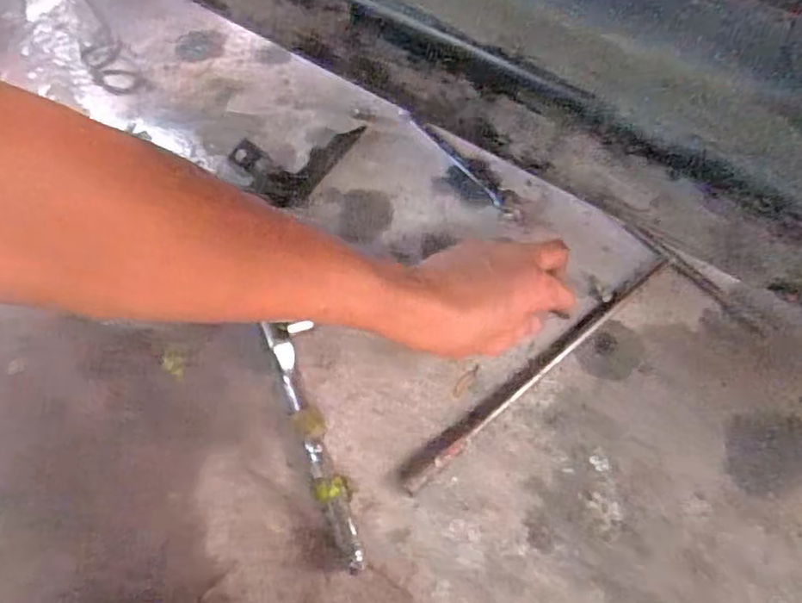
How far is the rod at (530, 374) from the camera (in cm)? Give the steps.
Opposite edges: (402, 488), (661, 259)
Real size ~ 25.8 cm
Size in the image = sqrt((661 - 402)**2 + (488 - 259)**2) = 346 px
Focal length ~ 620 px
Depth = focal length * real size / size in the image = 620 * 25.8 / 346 = 46.2 cm
